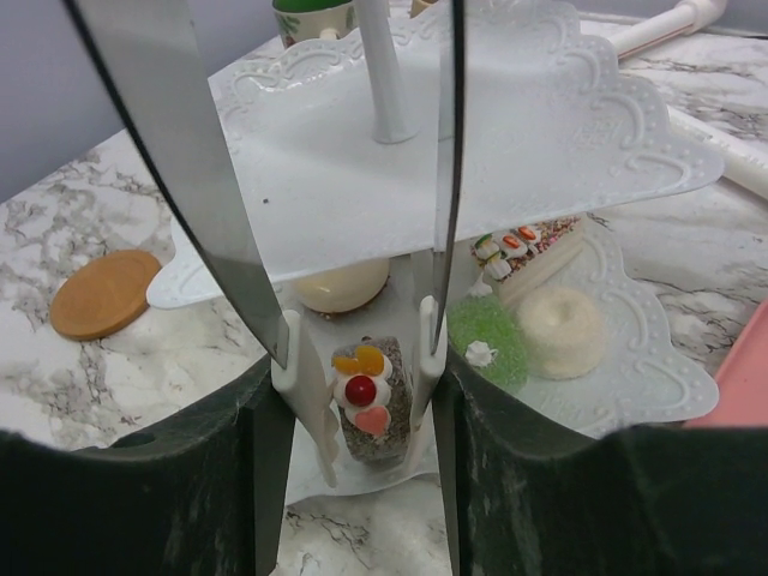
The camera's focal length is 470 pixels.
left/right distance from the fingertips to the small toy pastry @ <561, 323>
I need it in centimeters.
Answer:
Right: 10.3 cm.
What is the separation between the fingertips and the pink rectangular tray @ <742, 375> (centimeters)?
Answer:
22.1 cm.
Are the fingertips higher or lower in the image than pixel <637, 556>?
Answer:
Higher.
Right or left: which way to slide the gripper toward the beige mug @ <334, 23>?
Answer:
Left.
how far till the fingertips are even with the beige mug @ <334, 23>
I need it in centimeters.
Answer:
37.2 cm.
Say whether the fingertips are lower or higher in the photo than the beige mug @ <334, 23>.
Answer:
Lower.
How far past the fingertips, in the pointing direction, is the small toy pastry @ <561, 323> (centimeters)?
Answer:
7.4 cm.
